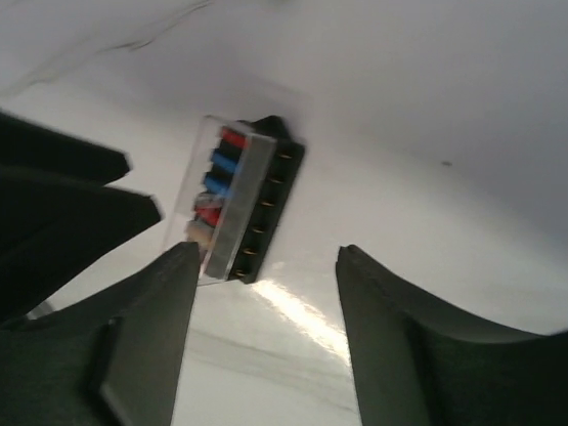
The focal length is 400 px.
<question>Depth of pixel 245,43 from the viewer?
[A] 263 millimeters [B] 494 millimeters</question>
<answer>A</answer>
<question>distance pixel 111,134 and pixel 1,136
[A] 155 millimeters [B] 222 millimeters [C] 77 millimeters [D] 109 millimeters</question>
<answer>A</answer>
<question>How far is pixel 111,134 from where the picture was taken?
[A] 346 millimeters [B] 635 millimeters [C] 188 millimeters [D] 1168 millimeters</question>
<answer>A</answer>
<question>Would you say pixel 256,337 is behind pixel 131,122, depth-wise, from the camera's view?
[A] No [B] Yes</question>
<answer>A</answer>
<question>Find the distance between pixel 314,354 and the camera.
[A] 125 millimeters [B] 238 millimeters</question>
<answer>B</answer>
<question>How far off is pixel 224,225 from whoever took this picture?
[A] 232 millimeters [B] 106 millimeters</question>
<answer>A</answer>
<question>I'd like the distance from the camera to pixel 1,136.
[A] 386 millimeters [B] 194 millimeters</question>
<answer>B</answer>
